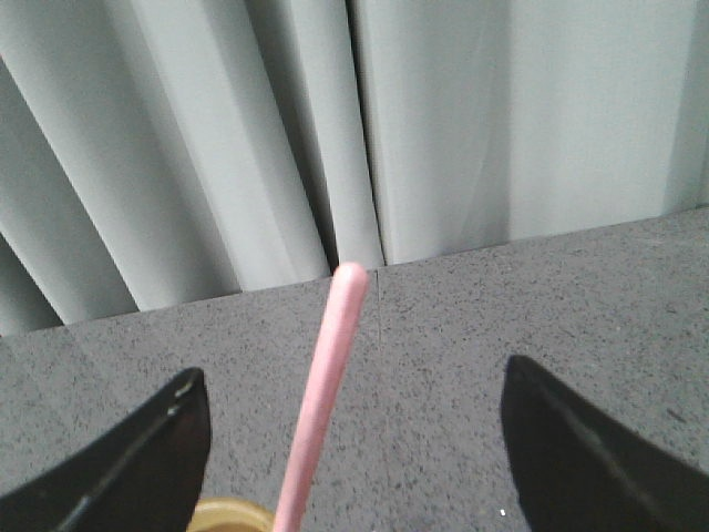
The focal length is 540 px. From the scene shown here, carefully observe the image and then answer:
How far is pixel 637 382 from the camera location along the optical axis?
33.7 centimetres

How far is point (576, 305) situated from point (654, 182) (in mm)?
131

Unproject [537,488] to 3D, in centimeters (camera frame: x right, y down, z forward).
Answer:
(3.3, 4.2, 9.7)

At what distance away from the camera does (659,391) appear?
328 mm

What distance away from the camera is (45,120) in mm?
411

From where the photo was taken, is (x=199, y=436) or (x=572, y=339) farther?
(x=572, y=339)

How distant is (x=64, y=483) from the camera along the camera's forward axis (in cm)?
7.3

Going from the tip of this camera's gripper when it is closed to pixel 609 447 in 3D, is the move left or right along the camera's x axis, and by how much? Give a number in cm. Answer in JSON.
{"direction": "right", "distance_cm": 3.4}

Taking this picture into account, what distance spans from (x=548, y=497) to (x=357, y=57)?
0.357m

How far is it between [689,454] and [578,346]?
0.304 ft

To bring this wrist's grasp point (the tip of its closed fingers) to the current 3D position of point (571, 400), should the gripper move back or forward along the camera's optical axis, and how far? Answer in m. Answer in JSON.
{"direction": "back", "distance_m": 0.023}

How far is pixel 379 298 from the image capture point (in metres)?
0.457

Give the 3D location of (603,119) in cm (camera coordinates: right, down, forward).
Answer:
(19.7, -10.4, 42.8)

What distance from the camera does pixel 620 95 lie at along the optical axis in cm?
41.2

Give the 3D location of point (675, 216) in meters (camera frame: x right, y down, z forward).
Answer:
(0.269, -0.030, 0.457)

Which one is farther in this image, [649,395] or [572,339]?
[572,339]

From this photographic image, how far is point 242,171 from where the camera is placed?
439 mm

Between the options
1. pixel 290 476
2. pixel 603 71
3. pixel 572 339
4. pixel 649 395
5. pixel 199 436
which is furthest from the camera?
pixel 603 71

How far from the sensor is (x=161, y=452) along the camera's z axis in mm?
89

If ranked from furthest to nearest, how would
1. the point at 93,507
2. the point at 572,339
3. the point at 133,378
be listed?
the point at 133,378
the point at 572,339
the point at 93,507

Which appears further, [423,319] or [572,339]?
[423,319]

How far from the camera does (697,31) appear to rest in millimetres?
371

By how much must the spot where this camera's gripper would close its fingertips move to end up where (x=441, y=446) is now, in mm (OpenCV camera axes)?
(52, 85, 215)

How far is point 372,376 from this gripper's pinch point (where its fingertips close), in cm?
27.8

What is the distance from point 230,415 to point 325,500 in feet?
0.338

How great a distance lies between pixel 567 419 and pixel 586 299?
1.134ft

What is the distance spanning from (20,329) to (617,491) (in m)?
0.599
